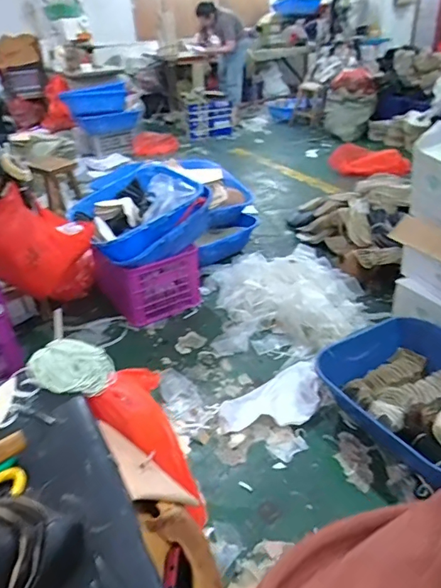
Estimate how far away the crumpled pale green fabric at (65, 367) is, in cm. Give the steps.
Endpoints: (26, 363), (115, 372)
Actual size ~ 12.8 cm
Size in pixels = sqrt((115 - 26)**2 + (372 - 363)**2) = 89 px
Focal length ~ 460 px
Distance = focal length * actual size / size in pixels = 460 * 12.8 / 89 = 66.2 cm
